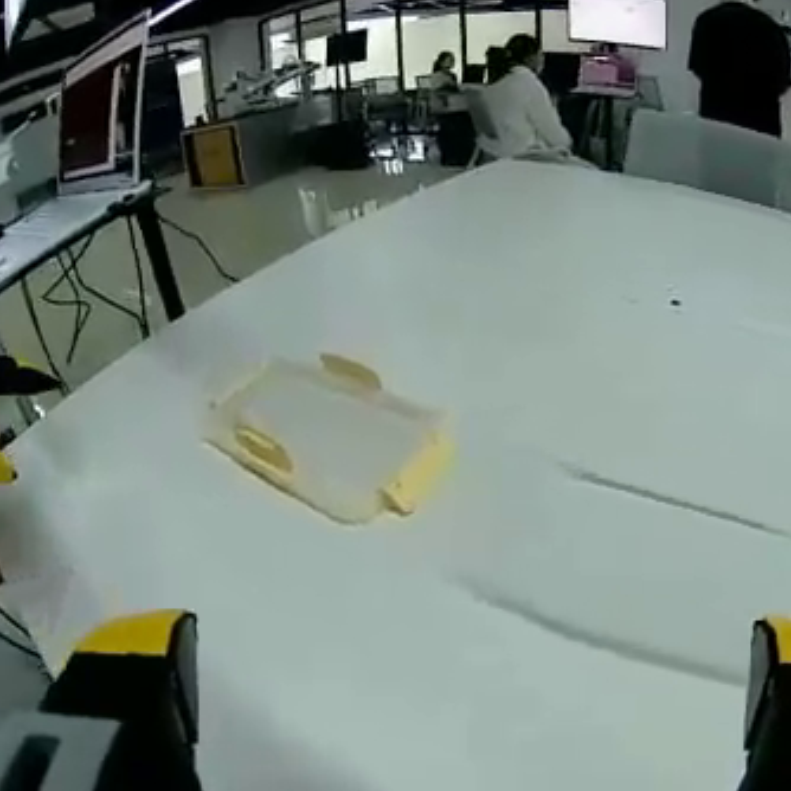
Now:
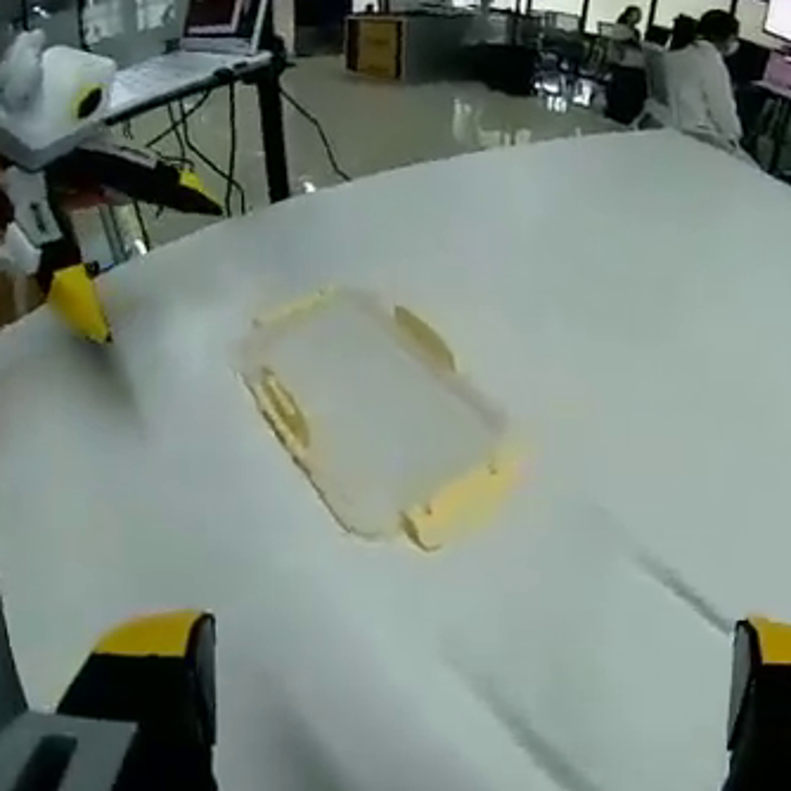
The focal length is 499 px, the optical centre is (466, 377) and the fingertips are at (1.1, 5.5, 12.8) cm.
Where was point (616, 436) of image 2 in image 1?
[524, 398]
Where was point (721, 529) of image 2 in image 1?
[632, 437]
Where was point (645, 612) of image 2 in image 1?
[592, 506]
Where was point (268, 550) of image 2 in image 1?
[281, 553]
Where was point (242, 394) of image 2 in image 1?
[219, 457]
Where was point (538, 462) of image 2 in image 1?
[472, 433]
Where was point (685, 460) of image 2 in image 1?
[586, 399]
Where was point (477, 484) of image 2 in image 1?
[428, 459]
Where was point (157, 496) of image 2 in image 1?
[178, 548]
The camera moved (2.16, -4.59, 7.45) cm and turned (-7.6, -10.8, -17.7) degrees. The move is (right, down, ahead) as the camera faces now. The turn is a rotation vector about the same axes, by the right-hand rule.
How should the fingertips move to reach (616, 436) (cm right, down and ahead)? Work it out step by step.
Same point in image 1: (524, 398)
Lens distortion: small
With the camera's turn undone = (524, 398) rotated by (7.6, 10.8, 17.7) degrees = (622, 364)
Disparity in y = 364 - 436 = -72 px
Pixels from centre = 364 - 377 = -13 px
Depth = (focal length * move down - pixels from centre * move ahead) / disparity = (499 * (-4.59) - (-13) * 7.45) / (-72) = (-2290.41 - (-96.85)) / (-72) = -2193.56 / (-72) = 30.5 cm
Right of the camera: about 9.5 cm
Down from the camera: about 3.8 cm
Offset = (right, down, depth) - fingertips = (9.5, 3.8, 30.5) - (1.1, 5.5, 12.8) = (8.4, -1.7, 17.7) cm
If I closed now, would that point be between the fingertips? no
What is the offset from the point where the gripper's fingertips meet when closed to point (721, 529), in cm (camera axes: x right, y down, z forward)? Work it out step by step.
Same point in image 1: (632, 437)
Lens distortion: too large to triangulate
Depth by eye: about 25.0 cm
Right of the camera: about 14.6 cm
Down from the camera: about 8.7 cm
Offset = (right, down, depth) - fingertips = (14.6, 8.7, 25.0) - (1.1, 5.5, 12.8) = (13.5, 3.2, 12.2) cm
If I closed now, would that point be between the fingertips? no
